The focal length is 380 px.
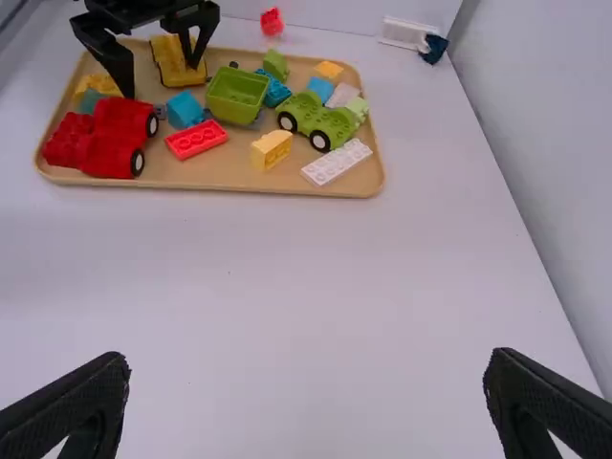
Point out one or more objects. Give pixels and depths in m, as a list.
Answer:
- tray [230,181]: 0.416 m

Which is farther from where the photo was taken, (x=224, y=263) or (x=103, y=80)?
(x=103, y=80)

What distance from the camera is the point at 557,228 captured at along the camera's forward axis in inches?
17.38

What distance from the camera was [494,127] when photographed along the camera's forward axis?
56.7cm

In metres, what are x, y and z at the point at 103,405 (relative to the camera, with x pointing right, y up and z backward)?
(-0.046, -0.039, -0.084)

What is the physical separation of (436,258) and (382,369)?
0.14 meters

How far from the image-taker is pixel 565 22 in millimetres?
451

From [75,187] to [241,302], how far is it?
21.3 centimetres

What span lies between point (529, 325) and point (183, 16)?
481mm

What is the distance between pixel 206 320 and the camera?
1.066 ft

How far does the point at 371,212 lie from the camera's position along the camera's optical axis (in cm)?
42.7

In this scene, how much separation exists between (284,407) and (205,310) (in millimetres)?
107

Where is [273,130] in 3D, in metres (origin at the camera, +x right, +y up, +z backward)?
(-0.043, 0.131, -0.475)

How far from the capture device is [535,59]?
19.45 inches

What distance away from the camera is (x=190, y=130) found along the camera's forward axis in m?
0.43

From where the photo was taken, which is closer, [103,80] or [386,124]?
[103,80]

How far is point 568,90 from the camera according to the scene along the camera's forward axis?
439mm

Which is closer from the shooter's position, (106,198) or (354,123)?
(106,198)
